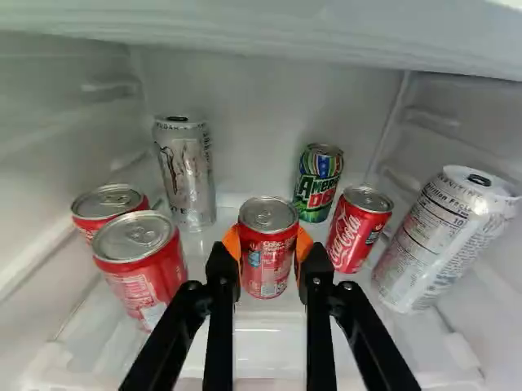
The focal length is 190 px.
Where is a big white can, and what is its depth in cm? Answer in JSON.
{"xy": [437, 237], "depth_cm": 16.1}
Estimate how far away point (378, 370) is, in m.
0.083
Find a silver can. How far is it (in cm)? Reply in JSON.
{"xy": [188, 174], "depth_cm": 23.6}
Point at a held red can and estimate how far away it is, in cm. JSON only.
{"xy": [267, 257], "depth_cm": 15.4}
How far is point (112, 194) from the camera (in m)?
0.180
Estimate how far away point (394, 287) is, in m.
0.205
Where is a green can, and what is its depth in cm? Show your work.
Location: (316, 186)
Edge pixels: (309, 221), (325, 144)
Span in pixels = sqrt((325 - 309)^2 + (221 - 144)^2) = 79 px
Real span ≈ 12.2 cm
Distance from the camera = focal length * real span / span in pixels = 190 * 12.2 / 79 = 29.3 cm
